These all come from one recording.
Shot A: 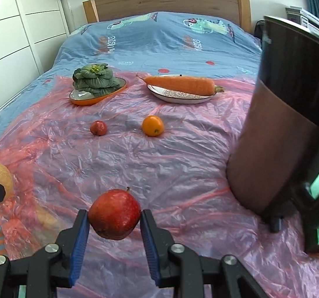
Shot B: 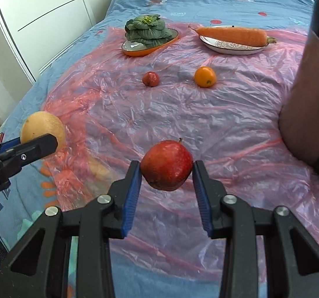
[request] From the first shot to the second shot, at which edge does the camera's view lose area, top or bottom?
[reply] top
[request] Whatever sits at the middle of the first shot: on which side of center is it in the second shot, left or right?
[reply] right
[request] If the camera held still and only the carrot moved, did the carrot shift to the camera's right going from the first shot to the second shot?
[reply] yes
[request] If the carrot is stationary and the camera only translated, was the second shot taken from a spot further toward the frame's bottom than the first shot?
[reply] yes
